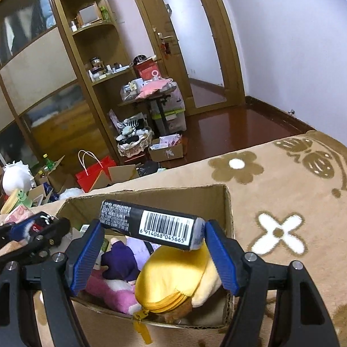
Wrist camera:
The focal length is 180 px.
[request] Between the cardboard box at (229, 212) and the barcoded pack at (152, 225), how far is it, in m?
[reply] 0.092m
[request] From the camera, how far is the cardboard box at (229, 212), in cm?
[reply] 15.3cm
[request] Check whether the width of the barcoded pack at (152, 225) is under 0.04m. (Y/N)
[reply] Y
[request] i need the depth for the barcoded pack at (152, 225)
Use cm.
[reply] 9.6cm
